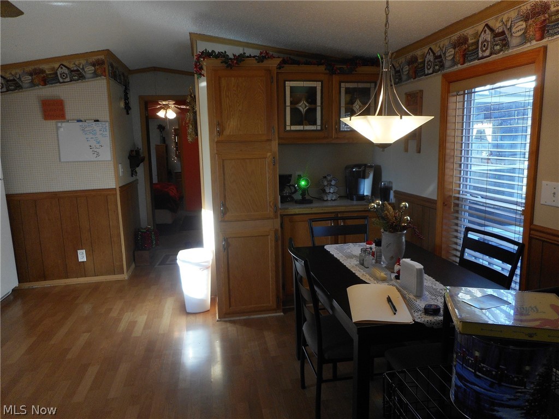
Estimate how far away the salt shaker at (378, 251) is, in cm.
222.1
